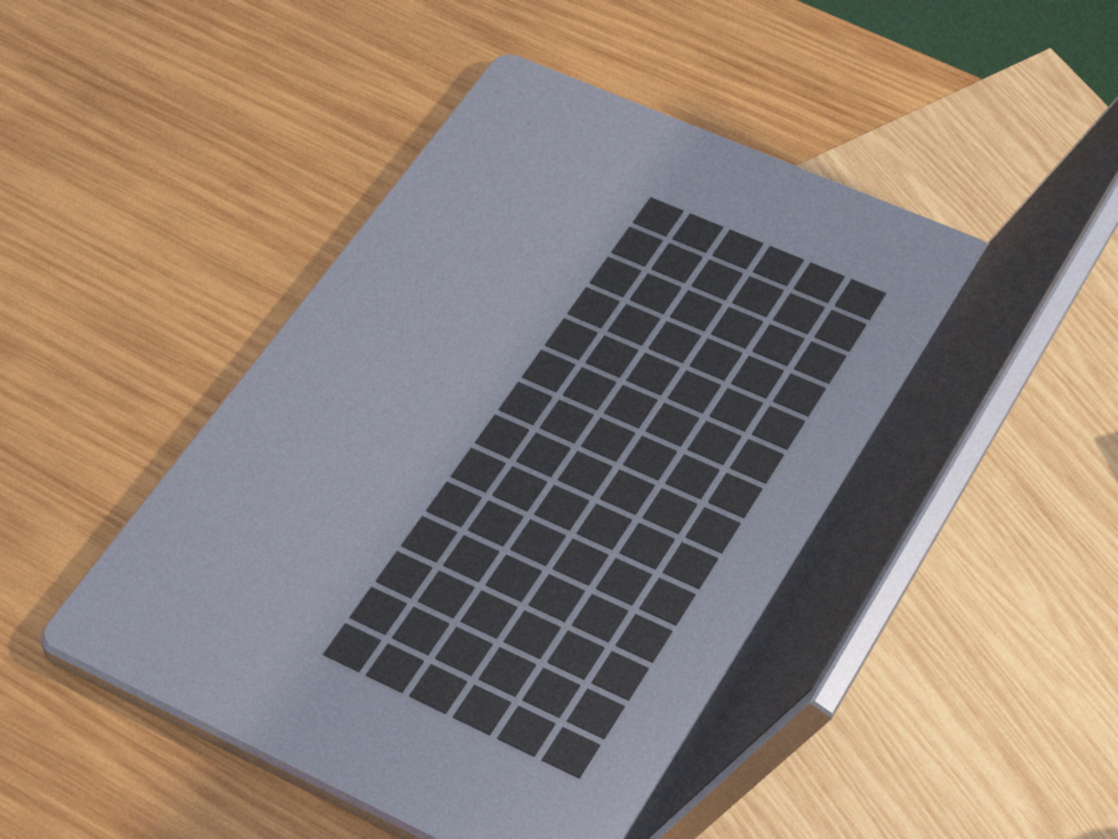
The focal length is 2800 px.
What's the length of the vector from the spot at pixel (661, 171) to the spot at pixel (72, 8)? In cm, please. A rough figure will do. 29 cm.
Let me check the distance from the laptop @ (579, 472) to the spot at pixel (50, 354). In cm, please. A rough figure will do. 23 cm.
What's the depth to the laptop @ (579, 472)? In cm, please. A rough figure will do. 111 cm.
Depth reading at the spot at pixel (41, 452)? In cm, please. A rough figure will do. 114 cm.
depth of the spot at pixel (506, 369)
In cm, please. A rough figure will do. 114 cm.
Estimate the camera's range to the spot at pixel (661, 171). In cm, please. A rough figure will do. 121 cm.
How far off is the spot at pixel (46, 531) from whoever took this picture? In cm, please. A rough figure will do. 111 cm.
